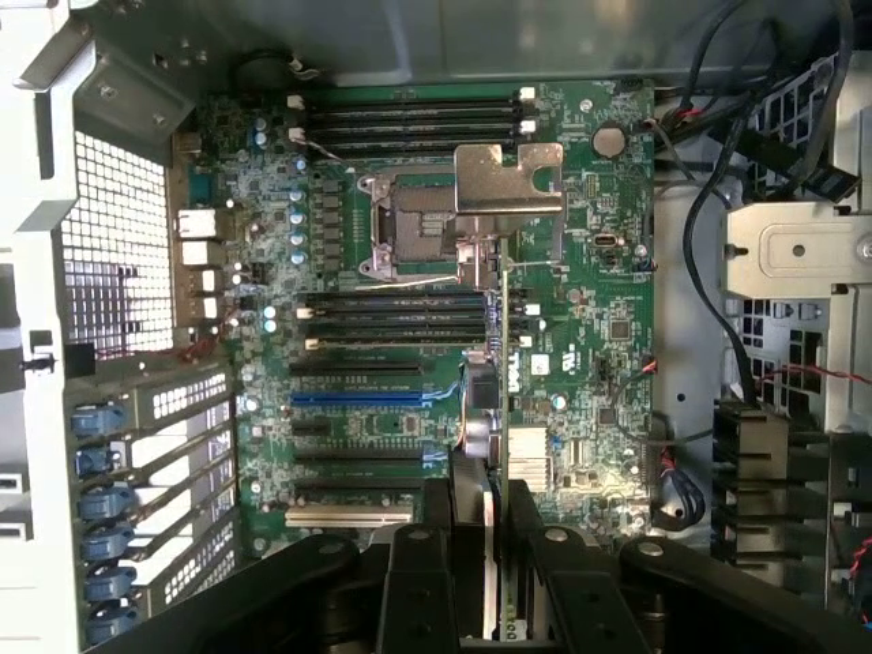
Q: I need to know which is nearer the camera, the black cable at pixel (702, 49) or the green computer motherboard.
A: In the depth comparison of the black cable at pixel (702, 49) and the green computer motherboard, the closer one is the black cable.
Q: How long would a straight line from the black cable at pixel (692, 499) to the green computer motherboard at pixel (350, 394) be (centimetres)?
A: A straight line from the black cable at pixel (692, 499) to the green computer motherboard at pixel (350, 394) would be 23.7 cm long.
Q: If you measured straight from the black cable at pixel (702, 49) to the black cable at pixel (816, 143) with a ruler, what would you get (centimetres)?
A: The estimated distance from the black cable at pixel (816, 143) to the black cable at pixel (702, 49) is 7.6 cm.
